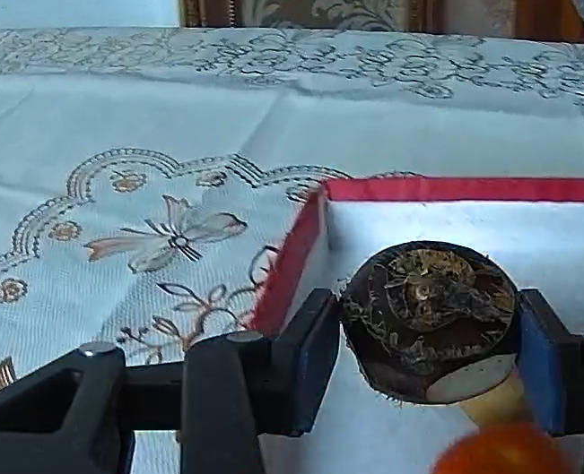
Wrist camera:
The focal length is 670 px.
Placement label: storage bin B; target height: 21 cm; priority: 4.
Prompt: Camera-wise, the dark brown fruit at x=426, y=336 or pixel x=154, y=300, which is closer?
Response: the dark brown fruit at x=426, y=336

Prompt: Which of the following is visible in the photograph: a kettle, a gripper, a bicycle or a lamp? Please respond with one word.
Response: Gripper

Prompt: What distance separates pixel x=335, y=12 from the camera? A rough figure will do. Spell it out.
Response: ninety-six centimetres

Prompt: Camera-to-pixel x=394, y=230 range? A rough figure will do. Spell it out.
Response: twenty-nine centimetres

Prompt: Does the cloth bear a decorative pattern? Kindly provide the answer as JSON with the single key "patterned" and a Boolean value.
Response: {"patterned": true}

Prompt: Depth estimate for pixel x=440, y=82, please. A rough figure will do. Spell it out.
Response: forty-seven centimetres

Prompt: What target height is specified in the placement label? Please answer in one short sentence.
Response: The specified target height is 21 cm.

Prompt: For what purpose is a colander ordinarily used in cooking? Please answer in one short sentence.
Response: A colander is used to drain liquid from foods such as pasta or washed vegetables.

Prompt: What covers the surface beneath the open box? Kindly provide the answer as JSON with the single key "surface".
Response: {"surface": "embroidered tablecloth"}

